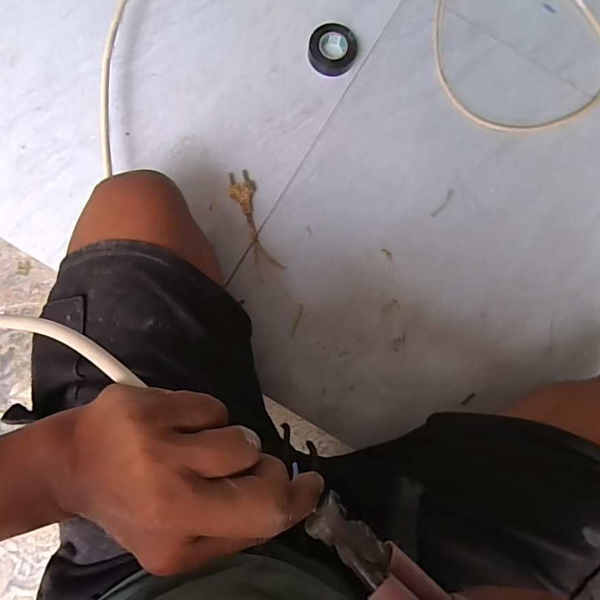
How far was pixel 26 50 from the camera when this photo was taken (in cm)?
54.0

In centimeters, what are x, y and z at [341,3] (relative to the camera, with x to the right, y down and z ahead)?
(5.9, -42.2, 58.9)

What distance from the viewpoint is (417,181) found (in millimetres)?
573

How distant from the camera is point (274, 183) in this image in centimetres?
55.2

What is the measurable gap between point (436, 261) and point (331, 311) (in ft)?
0.516

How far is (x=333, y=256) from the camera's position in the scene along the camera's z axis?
55.2 cm

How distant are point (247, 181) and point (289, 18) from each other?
0.816 ft

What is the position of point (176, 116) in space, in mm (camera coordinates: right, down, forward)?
(-165, -245, 548)

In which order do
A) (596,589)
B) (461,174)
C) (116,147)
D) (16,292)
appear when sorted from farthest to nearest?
(16,292)
(461,174)
(116,147)
(596,589)

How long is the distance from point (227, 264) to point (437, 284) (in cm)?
28.0

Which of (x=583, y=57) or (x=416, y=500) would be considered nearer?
(x=416, y=500)

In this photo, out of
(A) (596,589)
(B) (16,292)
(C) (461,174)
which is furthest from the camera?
(B) (16,292)

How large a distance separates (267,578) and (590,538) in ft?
0.910

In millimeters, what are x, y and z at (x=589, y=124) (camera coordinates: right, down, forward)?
(414, -252, 606)

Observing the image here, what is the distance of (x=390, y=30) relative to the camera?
0.590 m

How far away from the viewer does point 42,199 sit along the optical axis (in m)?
0.519

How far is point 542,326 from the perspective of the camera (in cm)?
56.7

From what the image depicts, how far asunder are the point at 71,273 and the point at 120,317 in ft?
0.258

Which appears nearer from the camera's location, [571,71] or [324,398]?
[324,398]

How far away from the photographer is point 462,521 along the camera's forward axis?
37.5 cm

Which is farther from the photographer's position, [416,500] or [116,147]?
[116,147]

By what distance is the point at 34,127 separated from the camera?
0.527 meters

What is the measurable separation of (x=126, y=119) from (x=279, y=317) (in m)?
0.330
